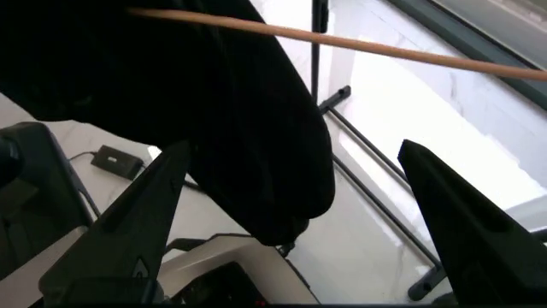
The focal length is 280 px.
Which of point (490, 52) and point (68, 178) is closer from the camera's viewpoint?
point (68, 178)

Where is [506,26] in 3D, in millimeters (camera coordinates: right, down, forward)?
(970, -526, 1121)

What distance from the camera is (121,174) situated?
3.724 feet

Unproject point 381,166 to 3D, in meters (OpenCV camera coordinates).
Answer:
(0.421, 0.045, 1.052)

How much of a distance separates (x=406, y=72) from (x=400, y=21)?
296 mm

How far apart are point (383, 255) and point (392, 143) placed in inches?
16.67

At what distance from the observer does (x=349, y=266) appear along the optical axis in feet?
3.072

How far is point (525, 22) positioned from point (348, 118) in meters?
0.767

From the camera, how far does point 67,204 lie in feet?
1.146

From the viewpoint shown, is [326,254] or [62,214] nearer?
[62,214]

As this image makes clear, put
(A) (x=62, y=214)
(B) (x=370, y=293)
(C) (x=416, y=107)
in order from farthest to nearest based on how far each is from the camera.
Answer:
(C) (x=416, y=107) > (B) (x=370, y=293) > (A) (x=62, y=214)

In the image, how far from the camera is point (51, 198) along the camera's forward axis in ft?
1.162

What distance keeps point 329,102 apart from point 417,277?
70.3 centimetres

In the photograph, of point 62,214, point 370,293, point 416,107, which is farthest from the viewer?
point 416,107

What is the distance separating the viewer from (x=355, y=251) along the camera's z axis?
3.123 feet

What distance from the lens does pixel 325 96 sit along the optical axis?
1215 millimetres

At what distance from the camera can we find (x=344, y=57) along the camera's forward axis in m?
1.276

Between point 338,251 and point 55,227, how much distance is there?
32.92 inches

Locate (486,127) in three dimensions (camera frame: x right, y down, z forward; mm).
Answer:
(818, -104, 1034)

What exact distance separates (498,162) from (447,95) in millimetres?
316

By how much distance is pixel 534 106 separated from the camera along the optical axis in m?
1.031

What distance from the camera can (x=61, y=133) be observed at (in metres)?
1.303
